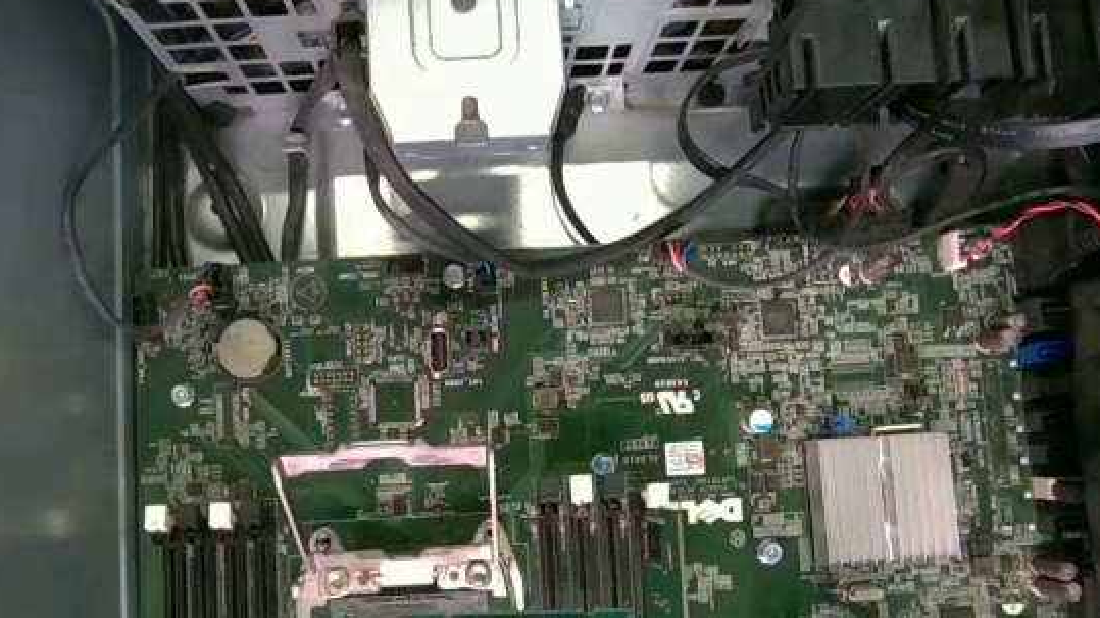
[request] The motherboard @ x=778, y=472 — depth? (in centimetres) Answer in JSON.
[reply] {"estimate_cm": 27.1}
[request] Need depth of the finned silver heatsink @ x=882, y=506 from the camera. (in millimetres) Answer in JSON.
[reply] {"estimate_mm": 261}
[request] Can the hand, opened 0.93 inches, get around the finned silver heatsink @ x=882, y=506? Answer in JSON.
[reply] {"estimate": false}
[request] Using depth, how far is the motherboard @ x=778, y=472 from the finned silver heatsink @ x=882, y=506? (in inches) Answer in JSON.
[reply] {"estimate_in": 1.3}
